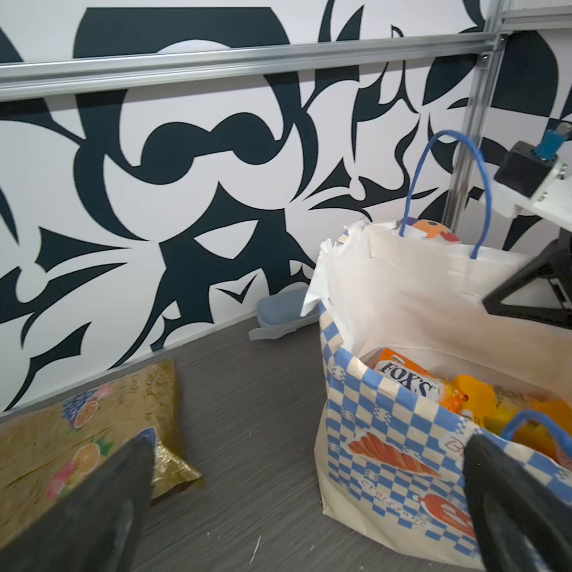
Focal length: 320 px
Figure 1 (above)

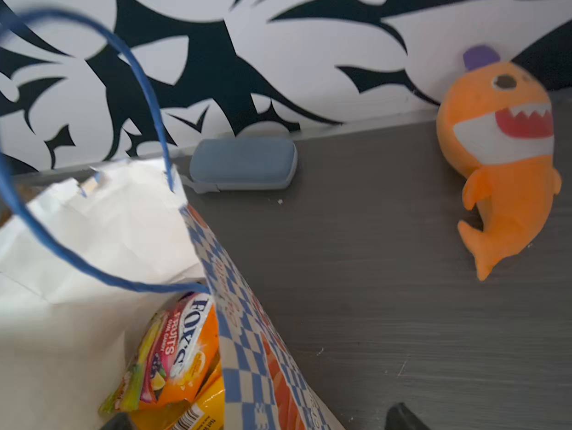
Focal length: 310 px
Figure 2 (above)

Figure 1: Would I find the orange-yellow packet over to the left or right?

right

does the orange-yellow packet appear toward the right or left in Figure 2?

left

